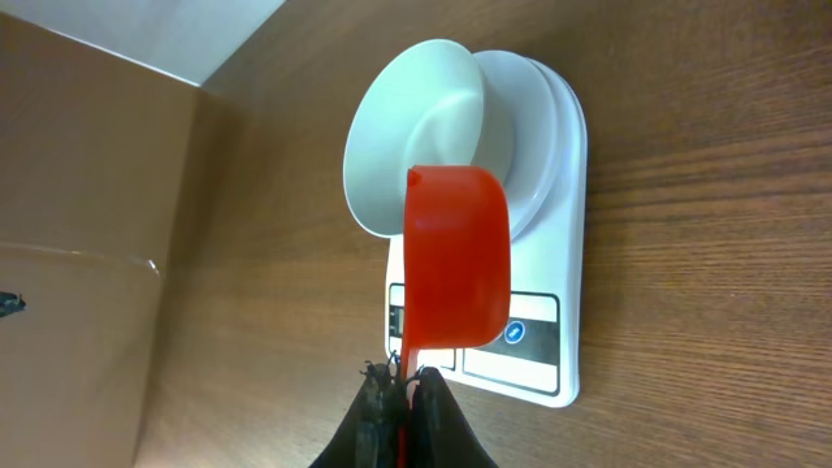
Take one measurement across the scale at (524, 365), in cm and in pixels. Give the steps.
Real span ~ 19.9 cm
Edge pixels: (494, 392), (554, 72)
Apparent span = sqrt((554 - 494)**2 + (392 - 72)**2) = 326 px
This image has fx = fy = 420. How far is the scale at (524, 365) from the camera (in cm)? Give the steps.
Depth = focal length * real span / apparent span = 420 * 19.9 / 326 = 25.6 cm
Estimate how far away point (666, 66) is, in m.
0.233
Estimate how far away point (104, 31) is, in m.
0.790
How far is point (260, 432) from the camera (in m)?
0.482
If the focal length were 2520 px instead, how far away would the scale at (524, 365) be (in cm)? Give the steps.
Depth = focal length * real span / apparent span = 2520 * 19.9 / 326 = 153.8 cm
